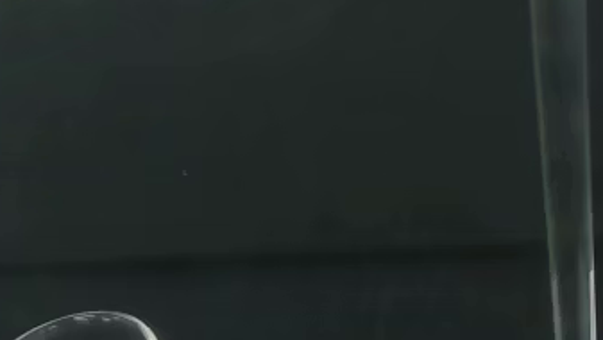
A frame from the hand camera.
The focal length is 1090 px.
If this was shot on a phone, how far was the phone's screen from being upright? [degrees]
36 degrees.
